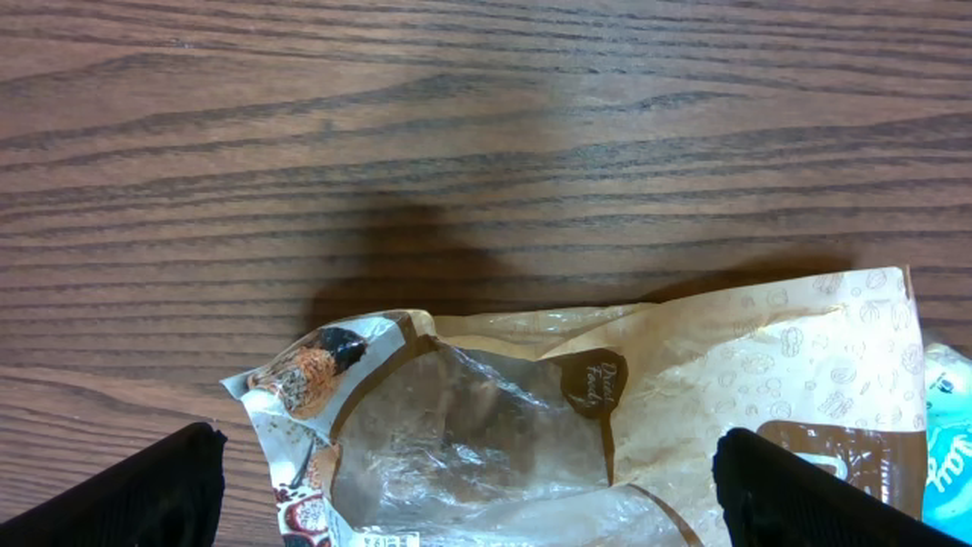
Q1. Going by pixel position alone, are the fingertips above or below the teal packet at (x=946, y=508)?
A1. Above

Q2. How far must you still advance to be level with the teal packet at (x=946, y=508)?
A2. 3.7 cm

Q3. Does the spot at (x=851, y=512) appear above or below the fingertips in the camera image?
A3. Below

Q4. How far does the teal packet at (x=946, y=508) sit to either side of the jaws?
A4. Right: 14.4 cm

